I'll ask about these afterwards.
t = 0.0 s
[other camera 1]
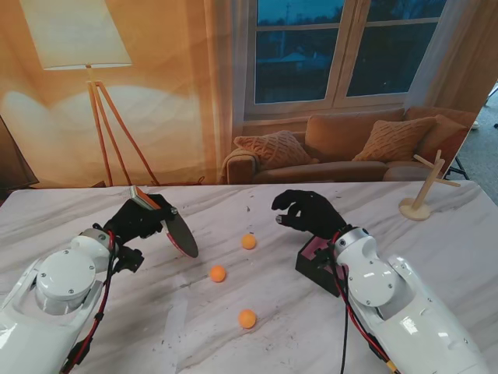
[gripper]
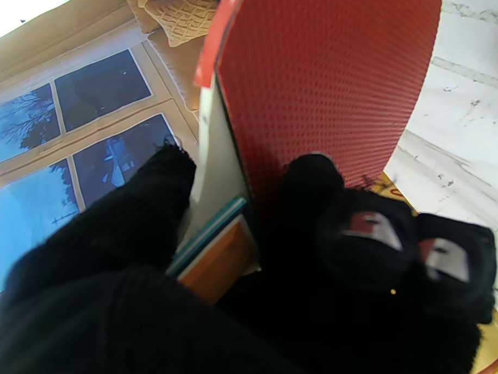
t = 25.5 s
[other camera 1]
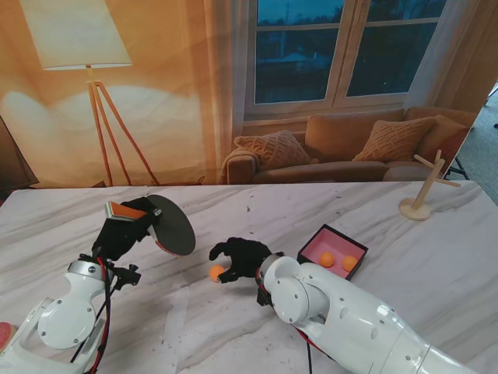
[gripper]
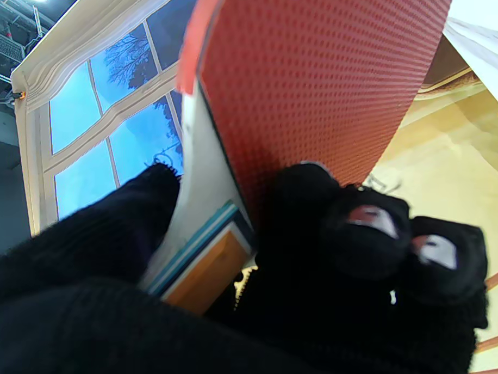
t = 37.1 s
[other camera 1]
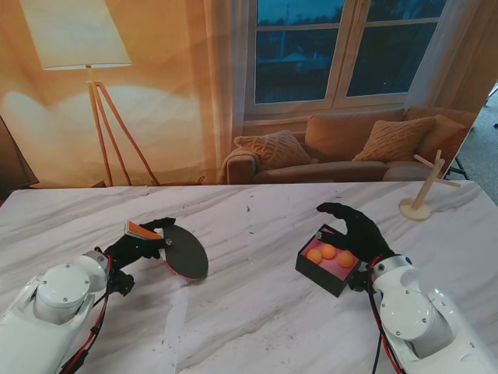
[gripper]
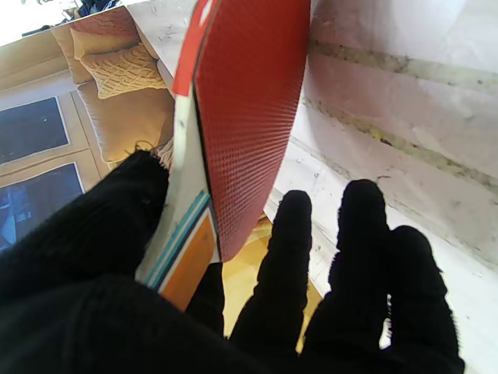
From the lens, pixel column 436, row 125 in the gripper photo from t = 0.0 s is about 30.9 cm away.
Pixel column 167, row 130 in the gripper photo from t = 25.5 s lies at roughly 66.9 cm from the camera.
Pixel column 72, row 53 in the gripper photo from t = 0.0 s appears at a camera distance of 81.0 cm.
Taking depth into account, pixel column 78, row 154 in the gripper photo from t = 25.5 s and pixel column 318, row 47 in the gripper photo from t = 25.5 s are 83.6 cm apart.
